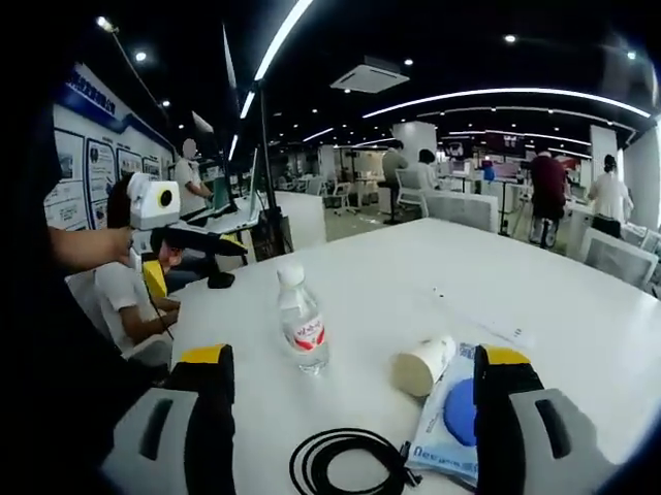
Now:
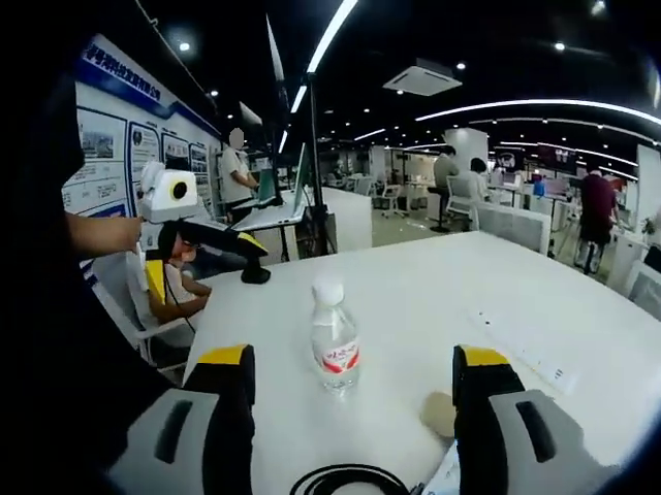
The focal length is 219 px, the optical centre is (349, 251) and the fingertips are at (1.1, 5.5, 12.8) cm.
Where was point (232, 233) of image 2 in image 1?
[214, 236]
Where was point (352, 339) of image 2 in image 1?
[316, 315]
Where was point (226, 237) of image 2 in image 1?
[209, 240]
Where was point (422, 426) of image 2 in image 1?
[396, 391]
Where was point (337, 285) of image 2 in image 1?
[298, 266]
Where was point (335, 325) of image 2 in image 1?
[301, 307]
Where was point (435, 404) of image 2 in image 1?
[404, 368]
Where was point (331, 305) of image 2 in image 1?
[294, 285]
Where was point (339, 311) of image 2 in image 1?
[303, 293]
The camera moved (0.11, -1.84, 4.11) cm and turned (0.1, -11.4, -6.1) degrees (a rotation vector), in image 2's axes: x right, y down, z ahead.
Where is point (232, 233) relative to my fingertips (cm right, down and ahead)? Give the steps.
Match in image 1: (214, 236)
Lens distortion: too large to triangulate
Estimated depth ≈ 26.7 cm
Right of the camera ≈ -15.8 cm
Down from the camera ≈ -2.4 cm
Offset = (right, down, depth) - fingertips = (-15.8, -2.4, 26.7) - (1.1, 5.5, 12.8) = (-16.9, -7.9, 13.9) cm
Is that point where the fingertips would close? no
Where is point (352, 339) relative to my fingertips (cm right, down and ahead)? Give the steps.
Match in image 1: (316, 315)
Lens distortion: too large to triangulate
Estimated depth ≈ 22.9 cm
Right of the camera ≈ 0.4 cm
Down from the camera ≈ 9.8 cm
Offset = (right, down, depth) - fingertips = (0.4, 9.8, 22.9) - (1.1, 5.5, 12.8) = (-0.7, 4.3, 10.1) cm
Is that point where the fingertips would close? no
